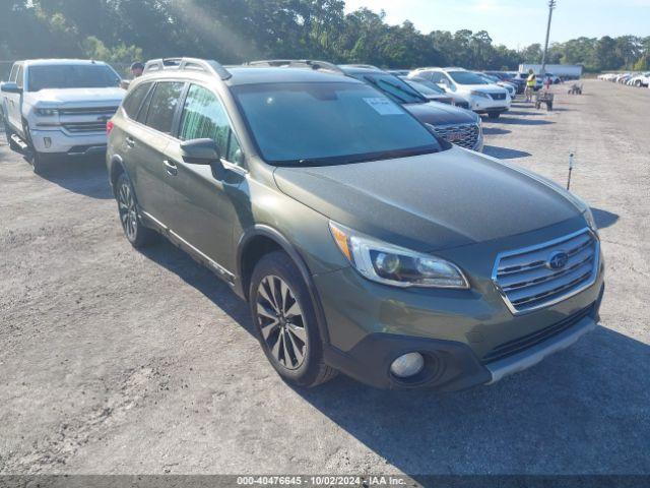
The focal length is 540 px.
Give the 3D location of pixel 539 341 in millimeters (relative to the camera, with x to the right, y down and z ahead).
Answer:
(1154, 521, 2891)

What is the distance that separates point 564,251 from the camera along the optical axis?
293 cm

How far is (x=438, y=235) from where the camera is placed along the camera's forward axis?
278 centimetres

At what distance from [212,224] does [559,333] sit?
7.81 ft

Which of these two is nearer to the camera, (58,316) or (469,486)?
(469,486)

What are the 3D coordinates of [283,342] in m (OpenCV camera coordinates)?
(-0.25, 0.60, 3.31)

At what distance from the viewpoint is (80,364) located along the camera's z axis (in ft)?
12.2

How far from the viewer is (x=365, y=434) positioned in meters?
2.98

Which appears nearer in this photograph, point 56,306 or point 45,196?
point 56,306

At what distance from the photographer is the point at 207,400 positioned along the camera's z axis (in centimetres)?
330

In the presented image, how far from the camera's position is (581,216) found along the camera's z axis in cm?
327

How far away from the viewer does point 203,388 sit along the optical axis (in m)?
3.41

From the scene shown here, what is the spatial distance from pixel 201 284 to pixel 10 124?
9589 mm

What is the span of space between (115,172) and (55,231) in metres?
1.36

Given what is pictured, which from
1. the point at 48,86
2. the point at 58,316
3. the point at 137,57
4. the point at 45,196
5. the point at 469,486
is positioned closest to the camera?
the point at 469,486

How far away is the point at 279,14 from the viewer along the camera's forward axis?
5569cm

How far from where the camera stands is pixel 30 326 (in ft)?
14.0

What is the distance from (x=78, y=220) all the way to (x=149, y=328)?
350cm

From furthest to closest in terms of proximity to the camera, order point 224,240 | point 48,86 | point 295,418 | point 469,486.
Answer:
point 48,86
point 224,240
point 295,418
point 469,486

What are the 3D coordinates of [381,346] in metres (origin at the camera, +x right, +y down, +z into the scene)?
(0.28, 0.50, 2.65)

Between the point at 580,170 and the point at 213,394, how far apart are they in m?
8.53

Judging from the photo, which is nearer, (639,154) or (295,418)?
(295,418)

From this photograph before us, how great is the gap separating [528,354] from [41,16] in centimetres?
4562
